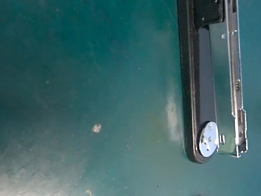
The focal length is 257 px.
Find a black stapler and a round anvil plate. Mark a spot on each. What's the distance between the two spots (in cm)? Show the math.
Black stapler: at (200, 76), depth ≈ 19.5 cm
Round anvil plate: at (207, 143), depth ≈ 21.3 cm
Offset across the image ≈ 5.1 cm
Depth offset = 21.3 - 19.5 = 1.8 cm
Distance = √(offset across the image² + depth offset²) = √(5.1² + 1.8²) = 5.4 cm
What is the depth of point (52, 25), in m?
0.135
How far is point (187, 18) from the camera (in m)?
0.182
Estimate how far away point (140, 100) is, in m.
0.179
